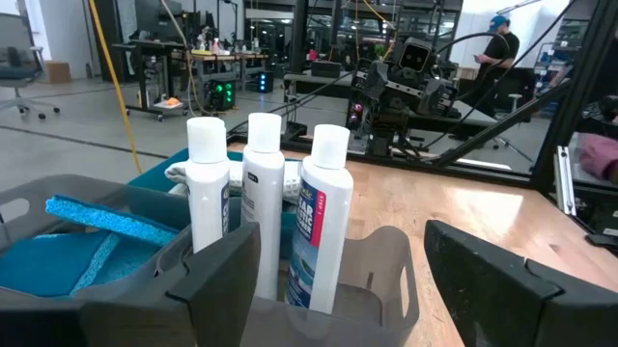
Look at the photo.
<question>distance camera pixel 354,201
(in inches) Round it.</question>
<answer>21 in</answer>
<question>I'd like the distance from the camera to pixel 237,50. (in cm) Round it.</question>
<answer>507 cm</answer>
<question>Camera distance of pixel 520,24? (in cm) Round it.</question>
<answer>393 cm</answer>
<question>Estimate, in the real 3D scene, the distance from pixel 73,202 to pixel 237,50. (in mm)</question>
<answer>5331 mm</answer>
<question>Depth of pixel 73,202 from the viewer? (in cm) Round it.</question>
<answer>26 cm</answer>
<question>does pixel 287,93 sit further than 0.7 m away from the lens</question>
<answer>Yes</answer>
